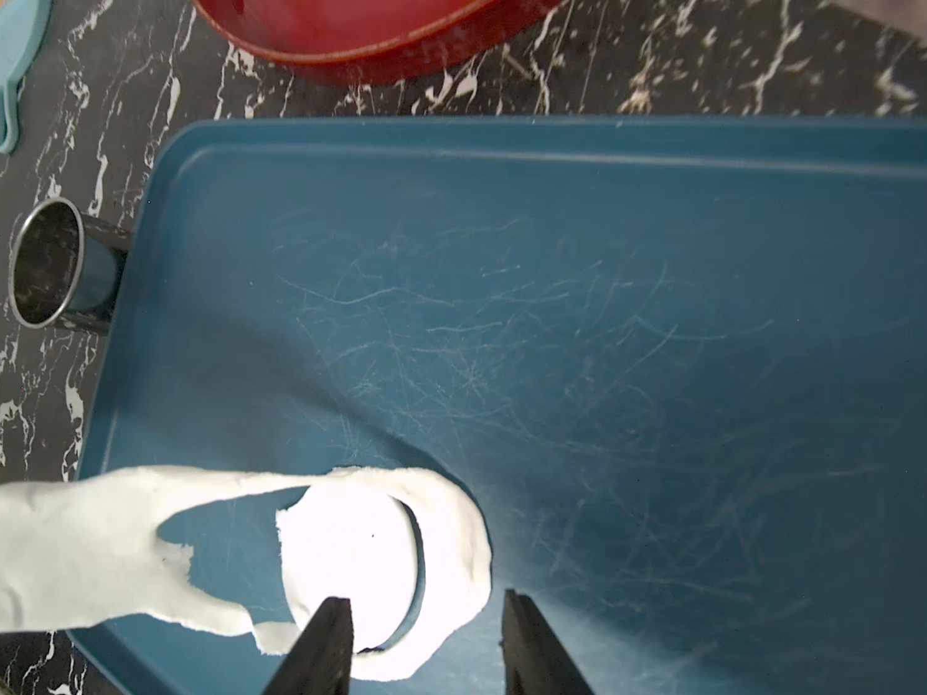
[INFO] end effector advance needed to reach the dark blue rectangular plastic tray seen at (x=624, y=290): 7.6 centimetres
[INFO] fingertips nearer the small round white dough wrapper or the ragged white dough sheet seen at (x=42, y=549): the small round white dough wrapper
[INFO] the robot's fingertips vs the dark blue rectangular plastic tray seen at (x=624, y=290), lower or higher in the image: lower
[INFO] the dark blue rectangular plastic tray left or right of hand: right
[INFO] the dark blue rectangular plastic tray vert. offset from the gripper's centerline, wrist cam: up 4.9 centimetres
